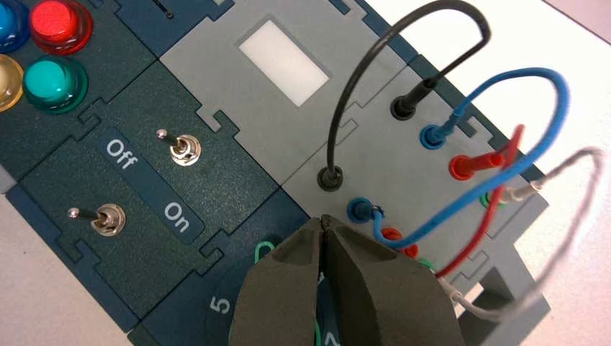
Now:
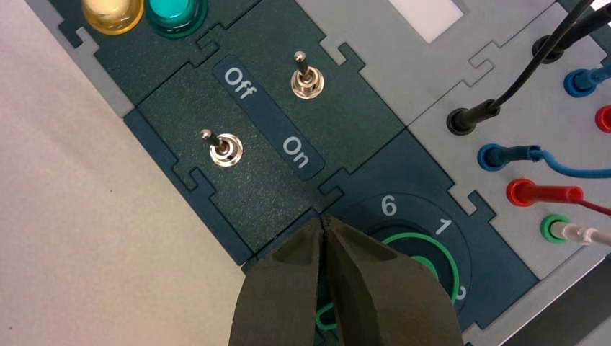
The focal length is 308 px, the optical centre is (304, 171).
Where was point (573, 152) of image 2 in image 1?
[433, 200]
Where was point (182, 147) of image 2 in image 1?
[66, 219]
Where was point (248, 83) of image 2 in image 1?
[130, 153]
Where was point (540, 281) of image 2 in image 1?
hidden
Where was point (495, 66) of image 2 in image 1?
[358, 125]
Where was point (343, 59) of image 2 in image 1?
[218, 126]
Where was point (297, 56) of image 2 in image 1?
[159, 134]
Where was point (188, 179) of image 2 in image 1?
[73, 251]
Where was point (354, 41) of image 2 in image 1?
[228, 108]
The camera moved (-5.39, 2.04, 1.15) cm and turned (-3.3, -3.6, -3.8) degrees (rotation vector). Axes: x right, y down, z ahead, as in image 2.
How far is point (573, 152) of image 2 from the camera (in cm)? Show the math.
In image 1: (433, 200)
Lens distortion: small
Without the rotation = (433, 200) rotated by (3.3, 3.6, 3.8) degrees = (454, 192)
Disparity in x = 454 - 573 = -119 px
Pixels from centre = 454 - 304 = 150 px
Depth = (focal length * move right - pixels from centre * move ahead) / disparity = (308 * (-5.39) - 150 * 1.15) / (-119) = (-1660.12 - 172.5) / (-119) = -1832.62 / (-119) = 15.4 cm
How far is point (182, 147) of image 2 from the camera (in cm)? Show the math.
In image 1: (66, 219)
Lens distortion: small
Without the rotation = (66, 219) rotated by (3.3, 3.6, 3.8) degrees = (95, 185)
Disparity in x = 95 - 182 = -87 px
Pixels from centre = 95 - 304 = -209 px
Depth = (focal length * move right - pixels from centre * move ahead) / disparity = (308 * (-5.39) - (-209) * 1.15) / (-87) = (-1660.12 - (-240.35)) / (-87) = -1419.77 / (-87) = 16.3 cm
